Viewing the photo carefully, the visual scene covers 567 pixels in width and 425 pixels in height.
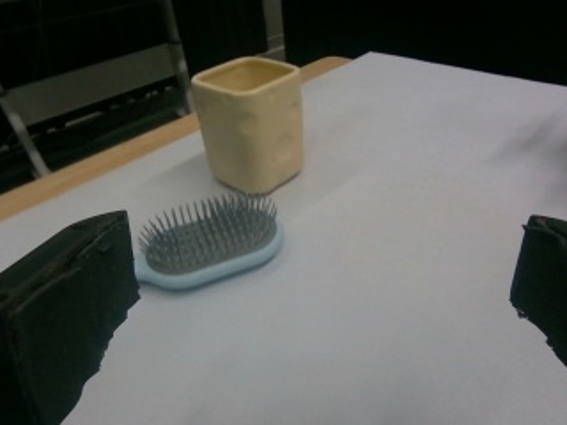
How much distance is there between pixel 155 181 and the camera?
433 mm

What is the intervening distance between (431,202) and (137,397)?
29.3cm

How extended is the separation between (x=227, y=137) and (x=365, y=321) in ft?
0.666

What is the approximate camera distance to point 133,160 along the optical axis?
0.517 m

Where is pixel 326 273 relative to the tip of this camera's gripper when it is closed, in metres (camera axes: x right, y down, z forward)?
(0.024, 0.041, 0.194)

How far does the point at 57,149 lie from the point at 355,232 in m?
1.961

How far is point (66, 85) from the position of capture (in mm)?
1590

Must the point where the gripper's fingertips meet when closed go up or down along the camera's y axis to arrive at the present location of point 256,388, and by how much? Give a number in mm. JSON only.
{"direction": "down", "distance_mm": 102}

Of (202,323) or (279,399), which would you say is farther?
(202,323)

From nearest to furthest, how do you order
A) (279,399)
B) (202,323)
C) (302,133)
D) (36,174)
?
(279,399)
(202,323)
(302,133)
(36,174)

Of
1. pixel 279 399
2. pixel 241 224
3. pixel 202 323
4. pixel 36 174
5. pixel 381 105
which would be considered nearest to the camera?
pixel 279 399

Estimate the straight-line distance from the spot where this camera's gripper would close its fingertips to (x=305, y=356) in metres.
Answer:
0.164

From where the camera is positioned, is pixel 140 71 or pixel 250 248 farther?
pixel 140 71

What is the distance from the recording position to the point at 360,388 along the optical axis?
0.233m

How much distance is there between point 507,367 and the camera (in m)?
0.236

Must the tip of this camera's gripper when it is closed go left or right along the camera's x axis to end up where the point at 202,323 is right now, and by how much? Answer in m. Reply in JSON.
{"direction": "left", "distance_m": 0.069}

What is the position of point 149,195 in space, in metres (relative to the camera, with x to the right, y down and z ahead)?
(-0.142, -0.018, 0.411)

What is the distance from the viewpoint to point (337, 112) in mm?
537

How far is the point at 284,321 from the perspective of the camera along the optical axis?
27.5 cm

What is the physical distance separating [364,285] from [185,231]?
149mm

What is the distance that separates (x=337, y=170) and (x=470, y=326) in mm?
215

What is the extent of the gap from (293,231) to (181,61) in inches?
66.32

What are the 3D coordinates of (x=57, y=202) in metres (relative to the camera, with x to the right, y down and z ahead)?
(-0.243, -0.011, 0.414)

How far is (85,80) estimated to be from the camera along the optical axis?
5.346 feet

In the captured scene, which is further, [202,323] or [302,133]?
[302,133]

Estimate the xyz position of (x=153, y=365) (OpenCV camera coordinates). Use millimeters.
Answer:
(-86, 102, 255)

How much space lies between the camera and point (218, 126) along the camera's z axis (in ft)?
1.172
